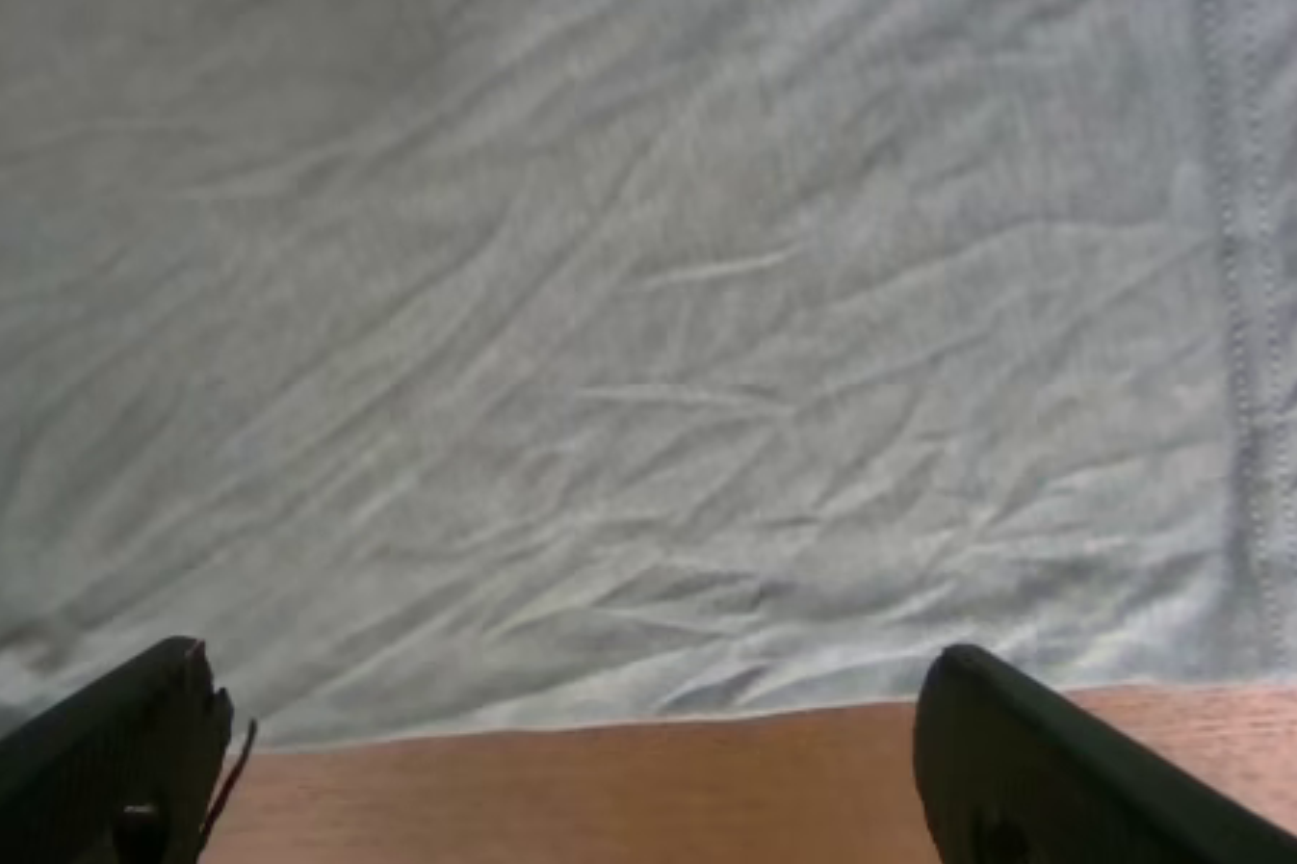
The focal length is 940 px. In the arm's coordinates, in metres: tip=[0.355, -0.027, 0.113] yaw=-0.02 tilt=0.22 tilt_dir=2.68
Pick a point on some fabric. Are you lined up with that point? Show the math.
Fabric: at (605, 275)
Where the gripper would land: (679, 325)
Error right in the image: about -0.017 m
Error up in the image: about 0.011 m
Image right, in the arm's axes = (cos(yaw), sin(yaw)) = (cos(-0.02), sin(-0.02)) = (1.000, -0.020)
Image up, in the arm's axes = (-sin(yaw), cos(yaw)) = (0.020, 1.000)
Move = error right * image right + error up * image up = -0.017 * (1.000, -0.020) + 0.011 * (0.020, 1.000) = (-0.017, 0.011) m
Target = tip + move = (0.355, -0.027) + (-0.017, 0.011) = (0.338, -0.016) m
Distance to move = sqrt((-0.017)^2 + 0.011^2) = 0.02025 m
Lined up (within 0.02 m)? 0.02025 >= 0.02, so no
